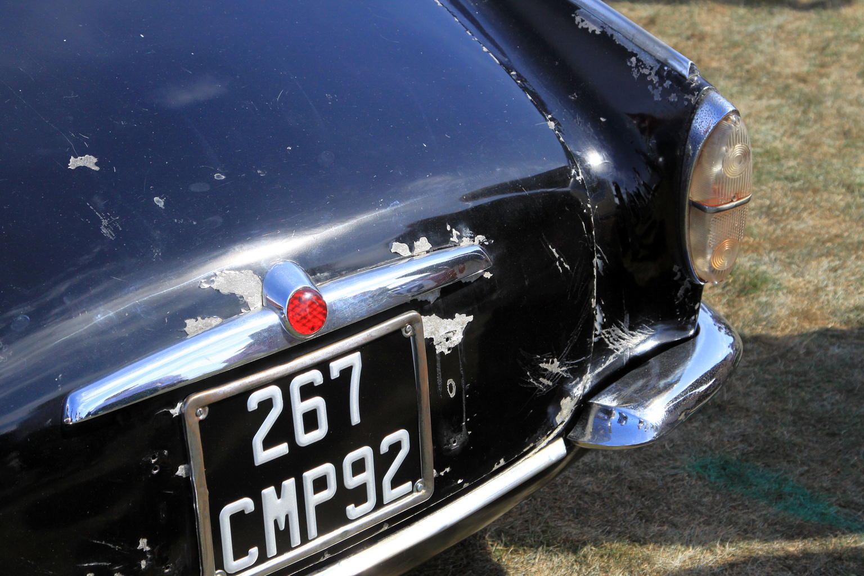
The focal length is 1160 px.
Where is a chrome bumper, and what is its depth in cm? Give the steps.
Position in the image: (662, 390)
Edge pixels: (583, 446), (736, 334)
Span in the image = √((736 − 583)² + (446 − 334)²) = 190 px
True span ≈ 23.2 cm
Distance = focal length × true span ÷ span in the image = 1160 × 23.2 ÷ 190 = 141.6 cm
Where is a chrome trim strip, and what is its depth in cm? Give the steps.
Position in the image: (270, 332)
Edge pixels: (63, 411), (485, 252)
Span in the image = √((485 − 63)² + (411 − 252)²) = 451 px
True span ≈ 44.1 cm
Distance = focal length × true span ÷ span in the image = 1160 × 44.1 ÷ 451 = 113.4 cm
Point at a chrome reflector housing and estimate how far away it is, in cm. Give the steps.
Position in the image: (716, 188)
Edge pixels: (712, 282), (721, 97)
Span in the image = √((721 − 712)² + (282 − 97)²) = 185 px
True span ≈ 22.4 cm
Distance = focal length × true span ÷ span in the image = 1160 × 22.4 ÷ 185 = 140.5 cm
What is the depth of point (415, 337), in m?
1.225
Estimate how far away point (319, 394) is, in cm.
118.1
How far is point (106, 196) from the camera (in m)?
1.188
